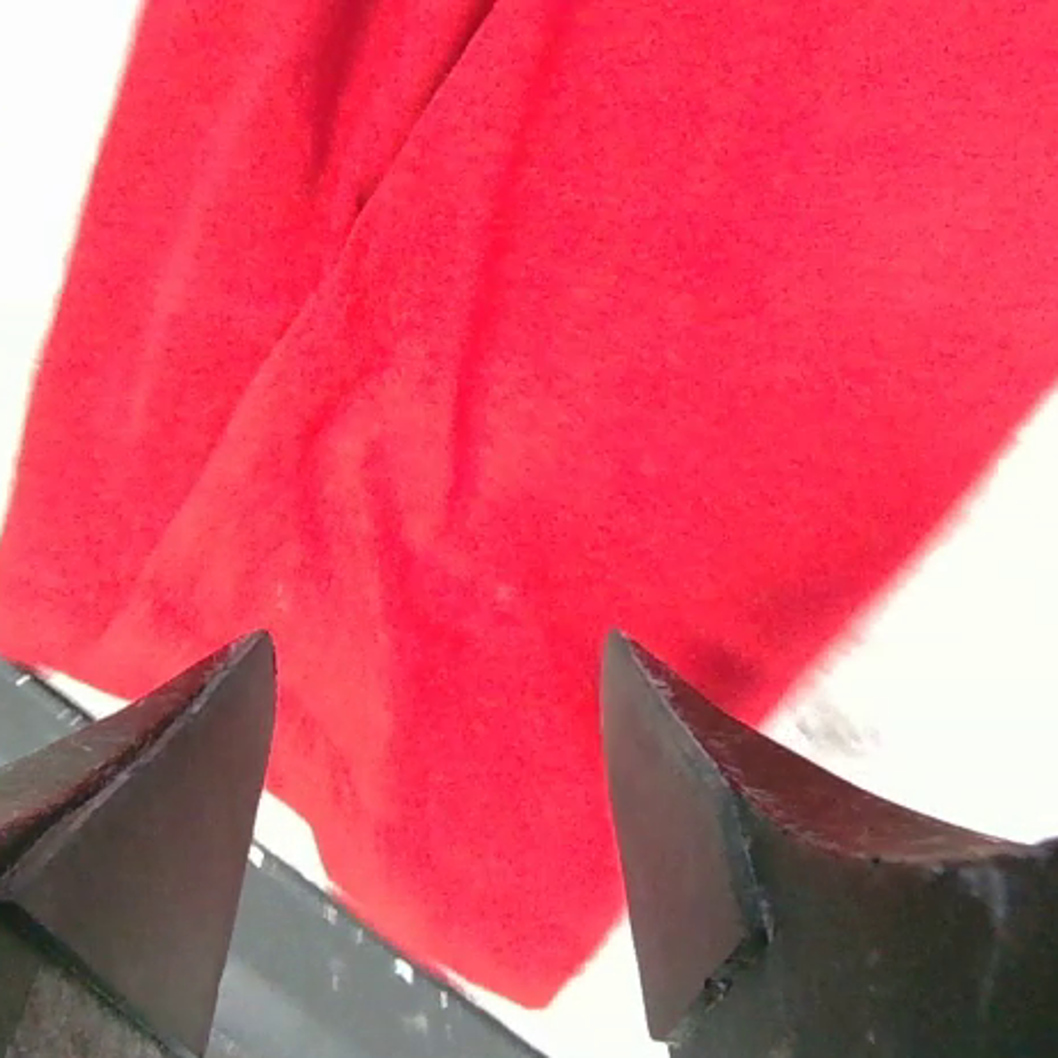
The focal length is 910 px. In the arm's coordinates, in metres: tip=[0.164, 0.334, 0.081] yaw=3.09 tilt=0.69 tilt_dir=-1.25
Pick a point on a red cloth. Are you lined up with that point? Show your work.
Red cloth: at (496, 333)
Where the gripper would land if it went straight down: (524, 565)
Offset right in the image ≈ -0.007 m
Offset up in the image ≈ 0.052 m
Image right, in the arm's axes = (cos(yaw), sin(yaw)) = (cos(3.09), sin(3.09)) = (-0.999, 0.052)
Image up, in the arm's axes = (-sin(yaw), cos(yaw)) = (-0.052, -0.999)
Move = offset right × image right + offset up × image up = -0.007 × (-0.999, 0.052) + 0.052 × (-0.052, -0.999) = (0.004, -0.052) m
New position = tip + move = (0.164, 0.334) + (0.004, -0.052) = (0.168, 0.282) m
Distance to move = √(0.004² + (-0.052)²) = 0.052 m
Lined up (within 0.02 m)? 0.052 ≥ 0.02, so no
